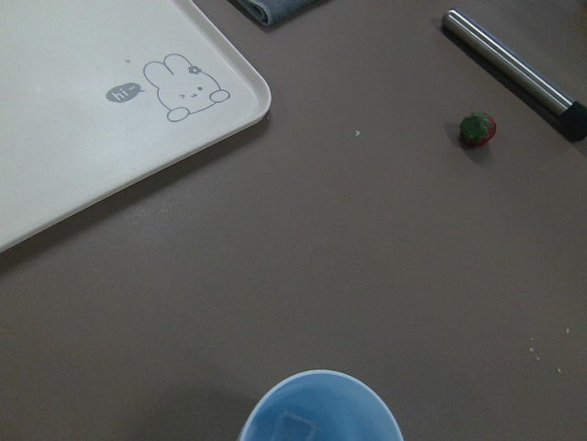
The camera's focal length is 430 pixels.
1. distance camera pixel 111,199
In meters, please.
0.294 meters
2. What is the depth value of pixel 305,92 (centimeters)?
39.1 centimeters
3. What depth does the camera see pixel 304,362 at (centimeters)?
27.8 centimeters
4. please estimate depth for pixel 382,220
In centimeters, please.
34.7 centimeters
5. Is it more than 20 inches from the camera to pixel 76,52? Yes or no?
no
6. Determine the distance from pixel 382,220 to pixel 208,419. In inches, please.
7.7 inches
